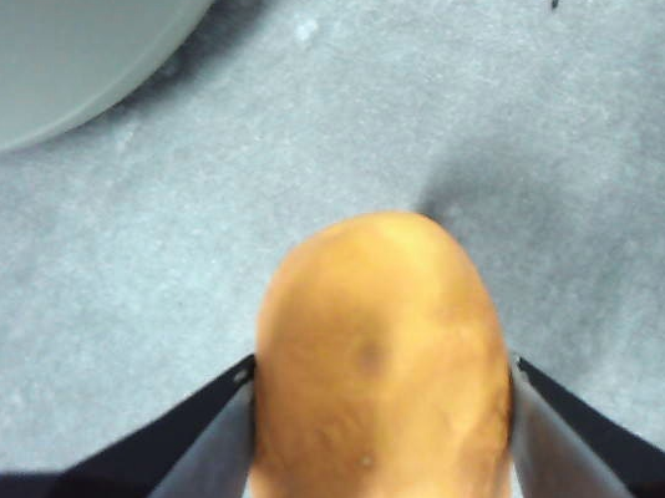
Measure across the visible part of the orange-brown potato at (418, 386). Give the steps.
Physical size ≈ 5.2 cm
Edges: (255, 386), (508, 386)
Size in the image = 508 − 255 = 253 px
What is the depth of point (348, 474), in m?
0.10
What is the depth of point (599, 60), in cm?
19.1
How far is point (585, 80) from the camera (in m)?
0.19
